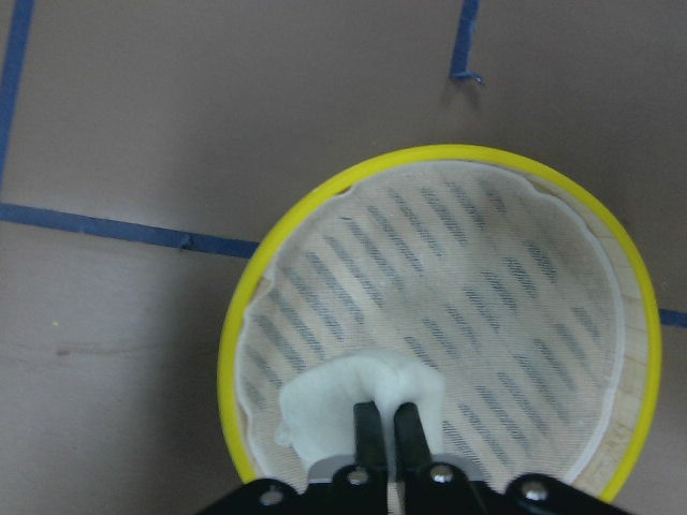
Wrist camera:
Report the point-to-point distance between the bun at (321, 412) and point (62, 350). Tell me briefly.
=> Around 16.3 cm, point to point.
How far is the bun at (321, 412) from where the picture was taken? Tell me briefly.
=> About 17.3 cm.
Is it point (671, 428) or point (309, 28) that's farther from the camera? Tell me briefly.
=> My answer is point (671, 428).
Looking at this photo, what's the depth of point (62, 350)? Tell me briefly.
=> 25.7 cm.
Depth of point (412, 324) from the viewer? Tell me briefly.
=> Approximately 25.5 cm.
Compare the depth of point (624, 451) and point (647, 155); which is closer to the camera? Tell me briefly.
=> The nearer one is point (624, 451).
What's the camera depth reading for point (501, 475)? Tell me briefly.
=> That's 25.6 cm.
